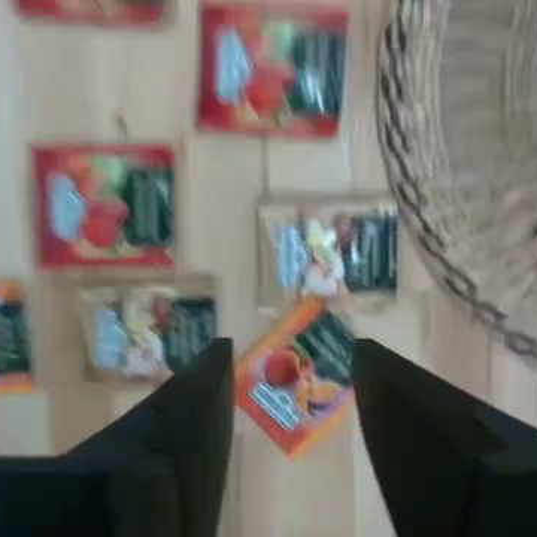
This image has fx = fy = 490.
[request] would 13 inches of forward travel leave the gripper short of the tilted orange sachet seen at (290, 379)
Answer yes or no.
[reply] no
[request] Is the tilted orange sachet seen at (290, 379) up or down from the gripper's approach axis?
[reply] down
